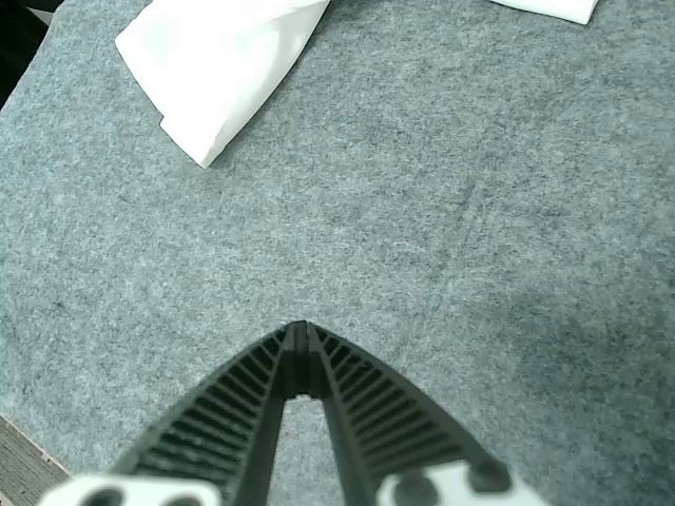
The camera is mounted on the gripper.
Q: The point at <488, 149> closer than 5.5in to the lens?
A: No
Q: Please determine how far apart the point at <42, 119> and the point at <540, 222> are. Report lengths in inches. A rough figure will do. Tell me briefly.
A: Taking depth into account, the point at <42, 119> and the point at <540, 222> are 14in apart.
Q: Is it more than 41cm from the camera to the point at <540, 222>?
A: No
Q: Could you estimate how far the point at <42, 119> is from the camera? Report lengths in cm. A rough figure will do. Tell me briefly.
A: Relative to the camera, the point at <42, 119> sits at a depth of 37cm.
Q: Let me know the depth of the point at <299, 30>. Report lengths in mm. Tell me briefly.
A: Looking through the camera, the point at <299, 30> is about 297mm away.
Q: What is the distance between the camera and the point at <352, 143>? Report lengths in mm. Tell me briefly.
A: Seen from the camera, the point at <352, 143> lies at a depth of 284mm.
